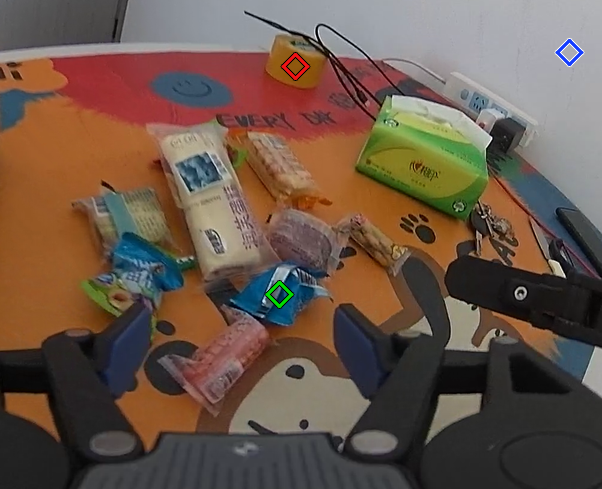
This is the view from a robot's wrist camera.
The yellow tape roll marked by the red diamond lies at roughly 56.9 cm from the camera.
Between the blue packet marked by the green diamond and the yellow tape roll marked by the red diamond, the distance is 40.2 cm.
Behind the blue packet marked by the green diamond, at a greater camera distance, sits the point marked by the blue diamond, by 36.9 cm.
